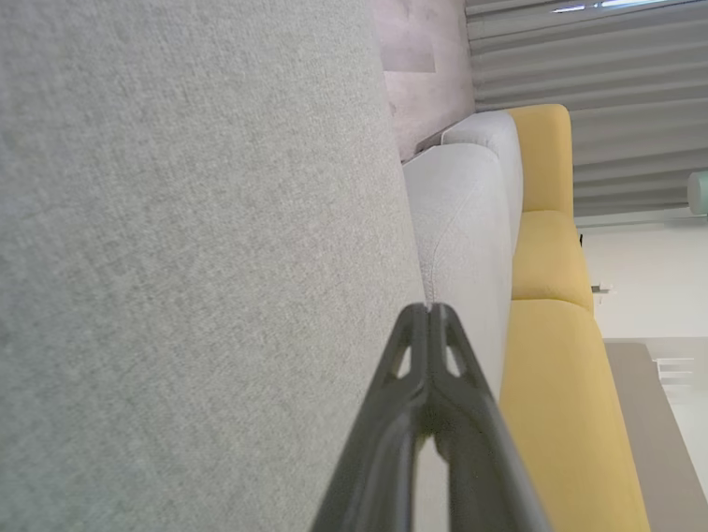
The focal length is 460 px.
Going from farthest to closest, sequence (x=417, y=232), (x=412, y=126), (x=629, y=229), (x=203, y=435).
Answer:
1. (x=629, y=229)
2. (x=412, y=126)
3. (x=417, y=232)
4. (x=203, y=435)

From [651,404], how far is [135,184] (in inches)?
68.74

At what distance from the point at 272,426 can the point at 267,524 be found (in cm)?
3.7

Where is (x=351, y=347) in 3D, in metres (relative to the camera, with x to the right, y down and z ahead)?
(-0.001, 0.045, 0.252)

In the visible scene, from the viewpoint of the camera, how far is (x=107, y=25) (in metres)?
0.137

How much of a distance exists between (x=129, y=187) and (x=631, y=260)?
2.870 meters

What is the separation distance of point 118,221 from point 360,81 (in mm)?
217

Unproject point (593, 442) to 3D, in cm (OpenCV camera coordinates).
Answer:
(54.1, 40.2, 95.3)

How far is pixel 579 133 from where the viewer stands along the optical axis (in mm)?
3205

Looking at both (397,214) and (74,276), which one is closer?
(74,276)

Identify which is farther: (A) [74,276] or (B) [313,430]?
(B) [313,430]

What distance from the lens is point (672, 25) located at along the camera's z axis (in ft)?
9.071

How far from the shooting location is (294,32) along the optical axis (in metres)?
0.228

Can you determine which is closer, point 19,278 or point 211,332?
point 19,278

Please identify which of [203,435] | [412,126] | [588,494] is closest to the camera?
[203,435]

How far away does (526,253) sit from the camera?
80.12 inches

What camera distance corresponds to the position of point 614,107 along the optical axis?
306.0cm

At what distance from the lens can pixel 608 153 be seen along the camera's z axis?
3.177 meters

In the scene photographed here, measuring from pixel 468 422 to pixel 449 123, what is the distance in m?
2.514

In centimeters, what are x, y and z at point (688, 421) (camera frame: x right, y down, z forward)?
(132.0, 61.9, 159.5)

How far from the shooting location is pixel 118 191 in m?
0.136

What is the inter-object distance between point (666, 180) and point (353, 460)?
12.706ft

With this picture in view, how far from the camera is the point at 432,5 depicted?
7.243ft
